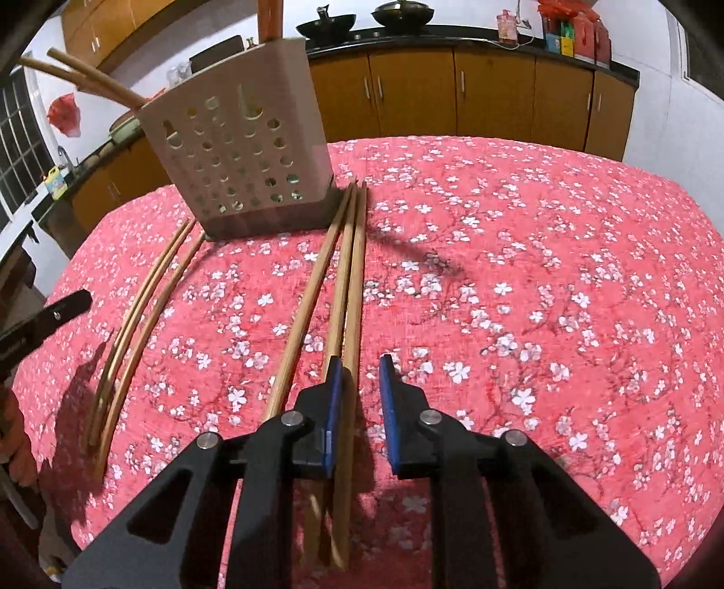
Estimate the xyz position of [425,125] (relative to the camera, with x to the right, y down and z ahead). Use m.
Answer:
(0.300, -0.800, 1.128)

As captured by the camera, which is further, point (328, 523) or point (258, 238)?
point (258, 238)

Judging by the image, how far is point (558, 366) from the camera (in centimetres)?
11.2

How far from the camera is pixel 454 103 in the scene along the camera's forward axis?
1017 millimetres

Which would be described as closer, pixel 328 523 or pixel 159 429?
pixel 328 523

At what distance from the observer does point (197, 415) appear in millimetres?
126

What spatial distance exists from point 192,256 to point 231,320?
0.103 meters

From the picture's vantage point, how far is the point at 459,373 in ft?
0.403

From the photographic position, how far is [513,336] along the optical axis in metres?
0.128

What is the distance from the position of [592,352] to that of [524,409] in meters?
0.055

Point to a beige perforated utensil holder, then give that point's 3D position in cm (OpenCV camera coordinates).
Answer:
(240, 154), at (-8.4, -9.6, 16.2)

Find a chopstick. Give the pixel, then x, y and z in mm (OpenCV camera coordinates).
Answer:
(351, 317), at (-6, 13, 149)

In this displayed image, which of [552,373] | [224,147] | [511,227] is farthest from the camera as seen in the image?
[511,227]

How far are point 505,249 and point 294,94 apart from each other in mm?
166

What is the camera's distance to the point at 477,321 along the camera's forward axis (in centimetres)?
13.8

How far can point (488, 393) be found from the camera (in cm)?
11.4

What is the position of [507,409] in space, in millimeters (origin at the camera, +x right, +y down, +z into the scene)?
(66, 52, 107)

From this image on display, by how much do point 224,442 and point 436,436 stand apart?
5.9cm

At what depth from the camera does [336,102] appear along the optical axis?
3.467 ft
